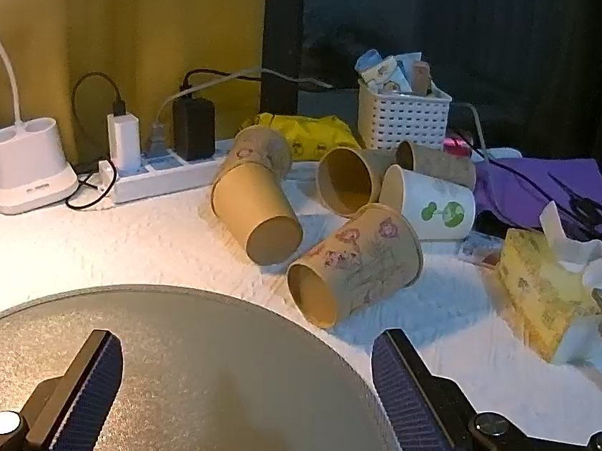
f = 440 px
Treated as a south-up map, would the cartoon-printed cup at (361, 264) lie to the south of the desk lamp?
no
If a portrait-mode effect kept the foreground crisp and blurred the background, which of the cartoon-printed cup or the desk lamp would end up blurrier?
the desk lamp
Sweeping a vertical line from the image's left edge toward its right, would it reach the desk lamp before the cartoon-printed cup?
yes
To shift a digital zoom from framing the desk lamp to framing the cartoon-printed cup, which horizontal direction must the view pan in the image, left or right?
right
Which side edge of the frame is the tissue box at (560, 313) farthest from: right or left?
left
